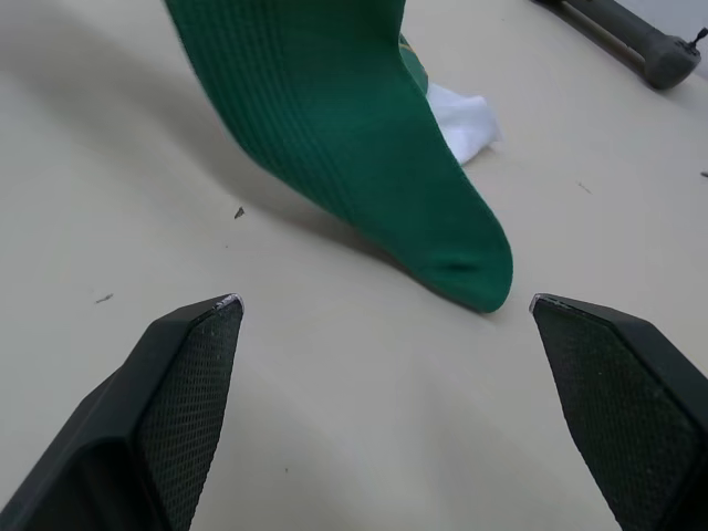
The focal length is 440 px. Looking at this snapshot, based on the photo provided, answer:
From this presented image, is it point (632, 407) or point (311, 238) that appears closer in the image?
point (632, 407)

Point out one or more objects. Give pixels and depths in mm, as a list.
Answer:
- green sock (469,271): 187 mm

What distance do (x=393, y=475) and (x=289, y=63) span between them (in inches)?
5.47

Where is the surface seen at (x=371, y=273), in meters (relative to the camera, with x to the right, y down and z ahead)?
(0.007, 0.004, 0.182)

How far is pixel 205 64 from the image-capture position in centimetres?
14.2

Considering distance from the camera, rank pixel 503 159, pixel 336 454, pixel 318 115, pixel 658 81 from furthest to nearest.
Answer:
1. pixel 658 81
2. pixel 503 159
3. pixel 318 115
4. pixel 336 454

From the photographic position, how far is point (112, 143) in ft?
0.589

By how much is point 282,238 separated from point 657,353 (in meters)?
0.137

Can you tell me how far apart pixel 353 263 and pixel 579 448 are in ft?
0.371

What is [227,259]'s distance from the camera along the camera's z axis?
16.3 centimetres

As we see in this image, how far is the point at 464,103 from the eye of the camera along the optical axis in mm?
265

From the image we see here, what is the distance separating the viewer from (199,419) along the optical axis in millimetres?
75

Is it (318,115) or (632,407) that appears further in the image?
(318,115)

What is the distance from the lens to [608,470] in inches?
2.94

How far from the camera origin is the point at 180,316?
0.259 ft

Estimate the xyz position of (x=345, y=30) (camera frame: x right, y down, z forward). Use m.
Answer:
(-0.003, -0.081, 0.150)

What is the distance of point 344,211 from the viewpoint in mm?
172

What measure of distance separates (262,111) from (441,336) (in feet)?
0.357
